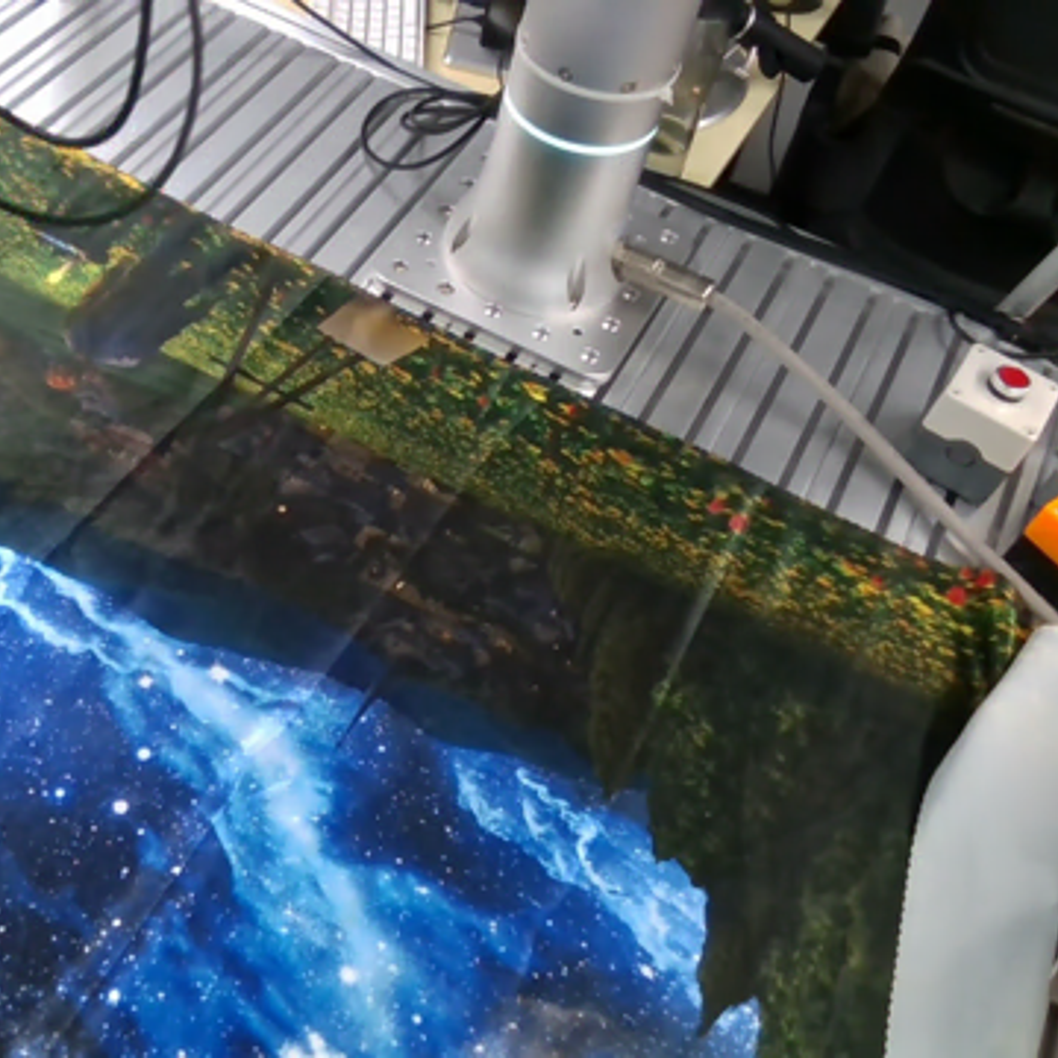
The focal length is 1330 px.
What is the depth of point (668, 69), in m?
0.98
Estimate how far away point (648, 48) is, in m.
0.95
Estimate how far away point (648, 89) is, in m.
0.98
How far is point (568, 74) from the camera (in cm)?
97.3
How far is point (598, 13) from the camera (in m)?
0.93
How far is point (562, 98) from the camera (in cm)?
98.9
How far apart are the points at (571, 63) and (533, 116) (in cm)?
5.9
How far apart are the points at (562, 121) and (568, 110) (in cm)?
1.1
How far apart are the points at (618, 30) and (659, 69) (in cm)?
5.2
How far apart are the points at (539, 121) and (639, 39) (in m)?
0.10
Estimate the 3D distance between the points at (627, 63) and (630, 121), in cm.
5.4
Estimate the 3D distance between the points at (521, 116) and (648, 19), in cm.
12.9
